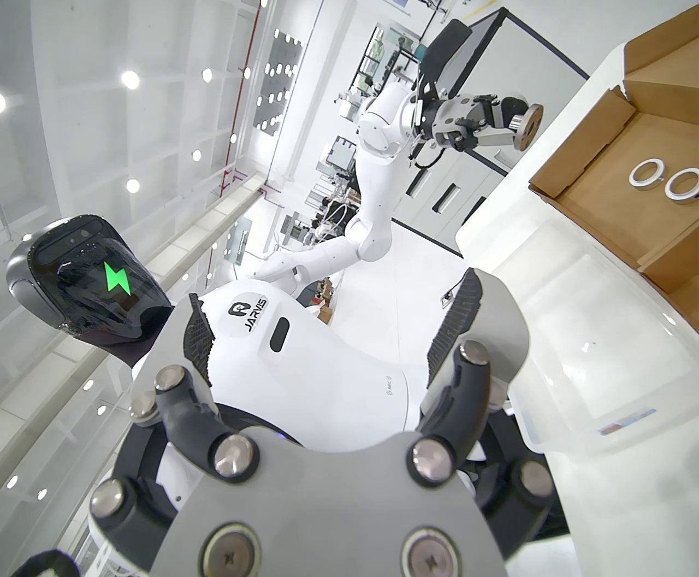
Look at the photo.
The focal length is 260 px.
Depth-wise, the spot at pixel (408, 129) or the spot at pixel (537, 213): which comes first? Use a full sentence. Between the spot at pixel (408, 129) and the spot at pixel (537, 213), the lens is nearest to the spot at pixel (408, 129).
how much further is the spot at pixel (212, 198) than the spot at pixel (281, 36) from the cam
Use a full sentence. How much farther the spot at pixel (212, 198) is than the spot at pixel (281, 36) from the camera: 4 ft.
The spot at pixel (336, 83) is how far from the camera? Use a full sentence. The z-distance from the camera to the spot at pixel (336, 83) is 15 ft.
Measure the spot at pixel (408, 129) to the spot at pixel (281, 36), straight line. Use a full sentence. Measured point to point, the spot at pixel (408, 129) and the spot at pixel (281, 36) are 20 ft apart.
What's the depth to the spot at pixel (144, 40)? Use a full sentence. The distance from the camera to the spot at pixel (144, 40) is 10 ft.
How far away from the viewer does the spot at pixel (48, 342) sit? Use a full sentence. Measured from the camera, the spot at pixel (48, 342) is 11 ft away.
